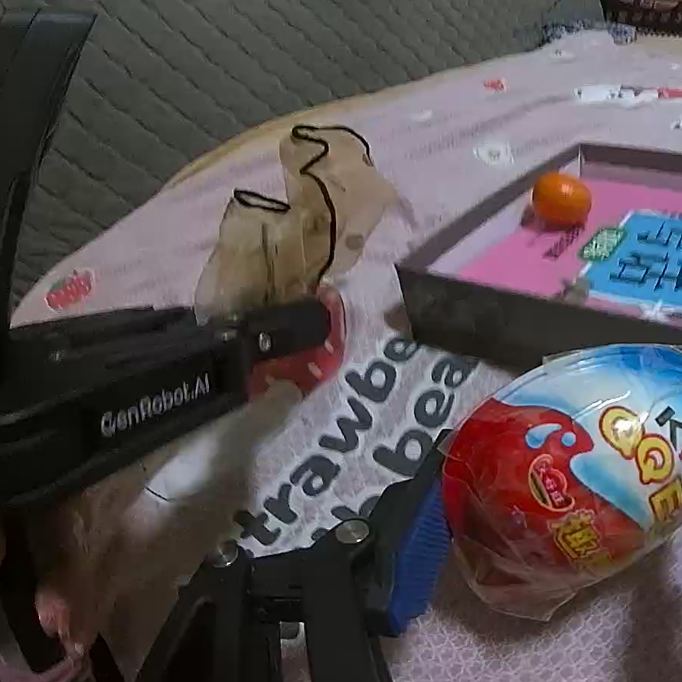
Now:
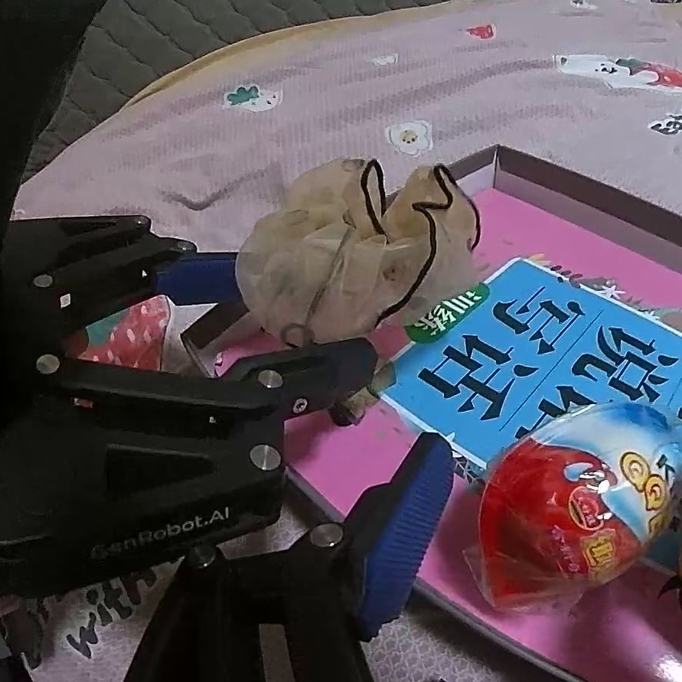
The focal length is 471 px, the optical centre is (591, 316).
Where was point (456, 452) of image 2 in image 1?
[671, 308]
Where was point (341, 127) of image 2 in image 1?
[424, 158]
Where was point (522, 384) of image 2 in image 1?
out of view
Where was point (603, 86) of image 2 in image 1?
[622, 106]
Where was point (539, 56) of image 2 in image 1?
[559, 91]
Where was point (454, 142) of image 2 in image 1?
[529, 155]
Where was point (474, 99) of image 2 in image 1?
[526, 127]
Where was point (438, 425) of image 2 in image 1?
[647, 298]
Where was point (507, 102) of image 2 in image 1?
[554, 126]
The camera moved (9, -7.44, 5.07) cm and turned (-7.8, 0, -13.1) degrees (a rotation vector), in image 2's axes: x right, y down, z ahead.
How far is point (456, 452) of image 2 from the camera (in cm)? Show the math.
In image 1: (671, 308)
Lens distortion: too large to triangulate
Estimated depth ≈ 16.5 cm
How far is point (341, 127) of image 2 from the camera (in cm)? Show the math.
In image 1: (424, 158)
Lens distortion: too large to triangulate
Estimated depth ≈ 31.5 cm
